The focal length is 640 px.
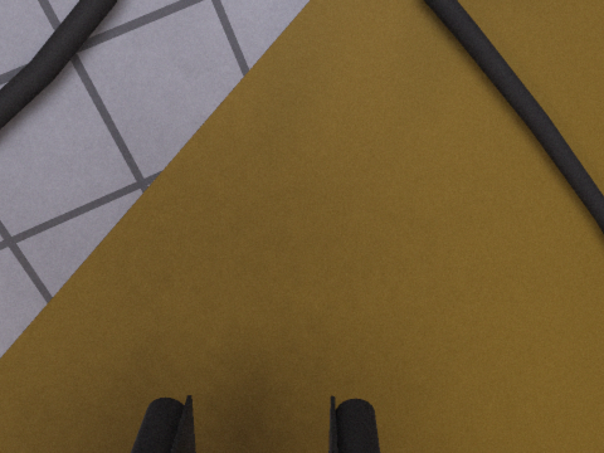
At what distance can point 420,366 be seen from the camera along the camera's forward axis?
0.507 feet

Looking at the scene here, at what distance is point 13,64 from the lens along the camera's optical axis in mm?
110

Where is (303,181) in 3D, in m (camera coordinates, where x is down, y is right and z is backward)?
(-0.009, 0.000, -0.130)

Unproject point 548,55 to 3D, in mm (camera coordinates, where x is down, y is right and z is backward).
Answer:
(-36, 52, -131)

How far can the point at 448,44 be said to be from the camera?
12.6cm

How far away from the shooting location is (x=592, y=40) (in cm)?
13.2

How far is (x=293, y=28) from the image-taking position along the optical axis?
118 mm

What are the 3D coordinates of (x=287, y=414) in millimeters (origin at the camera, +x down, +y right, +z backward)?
(44, -3, -151)

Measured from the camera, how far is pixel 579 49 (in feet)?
0.434

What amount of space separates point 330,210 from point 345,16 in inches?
1.53

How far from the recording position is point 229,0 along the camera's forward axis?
114 millimetres

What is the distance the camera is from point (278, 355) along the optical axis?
0.144m

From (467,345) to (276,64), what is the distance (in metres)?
0.083

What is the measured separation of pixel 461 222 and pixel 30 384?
0.098 m

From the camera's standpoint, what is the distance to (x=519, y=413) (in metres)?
0.168
